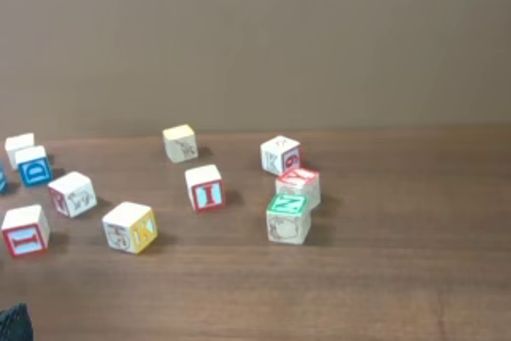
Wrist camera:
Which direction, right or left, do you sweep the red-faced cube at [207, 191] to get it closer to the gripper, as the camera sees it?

right

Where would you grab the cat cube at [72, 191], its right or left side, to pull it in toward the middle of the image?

right

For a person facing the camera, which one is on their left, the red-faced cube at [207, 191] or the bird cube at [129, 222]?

the red-faced cube

